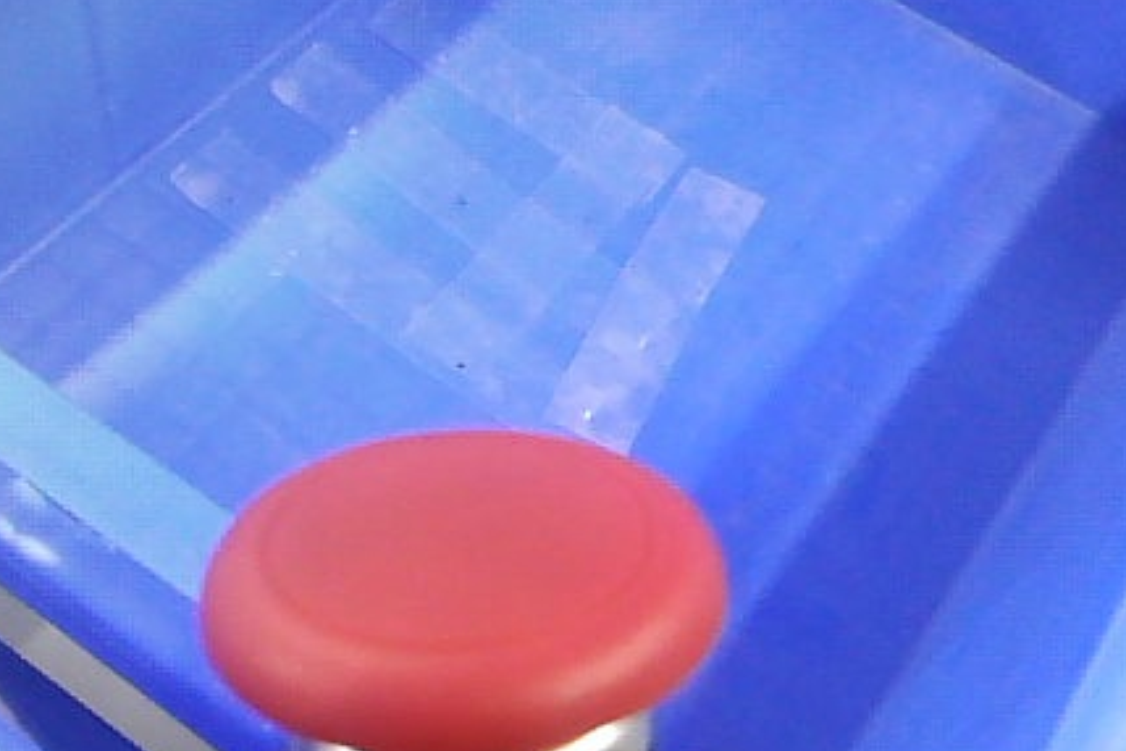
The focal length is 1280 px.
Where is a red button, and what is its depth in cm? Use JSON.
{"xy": [444, 602], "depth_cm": 9.1}
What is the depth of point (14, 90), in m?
0.368
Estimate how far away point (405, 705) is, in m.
0.086
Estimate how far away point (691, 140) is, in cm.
48.1
